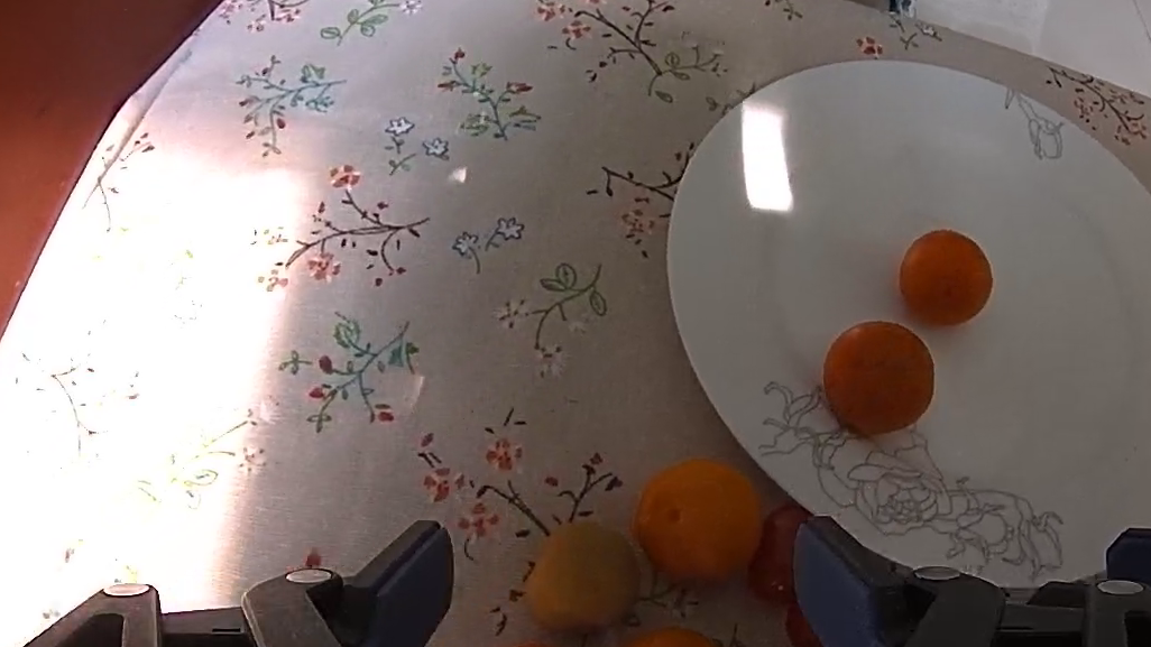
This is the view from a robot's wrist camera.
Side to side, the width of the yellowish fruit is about 0.03 m.
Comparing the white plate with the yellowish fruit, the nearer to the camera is the yellowish fruit.
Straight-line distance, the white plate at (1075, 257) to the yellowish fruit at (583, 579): 0.21 m.
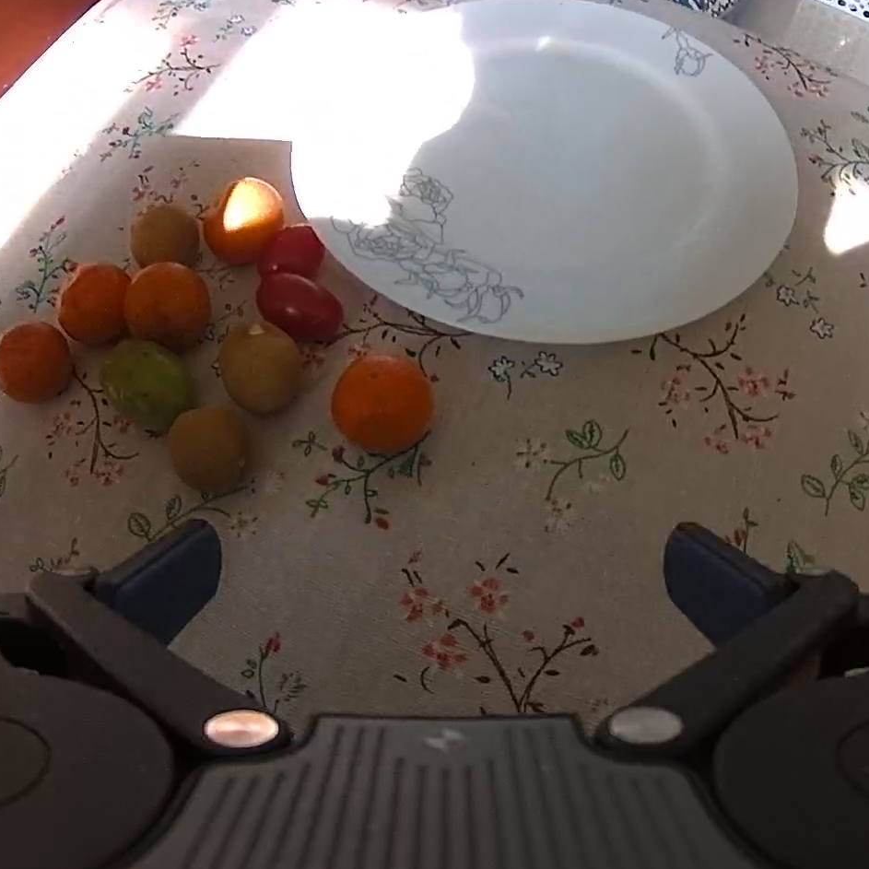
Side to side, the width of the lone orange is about 0.03 m.
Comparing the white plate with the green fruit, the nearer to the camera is the green fruit.
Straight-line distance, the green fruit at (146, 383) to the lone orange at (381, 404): 0.08 m.
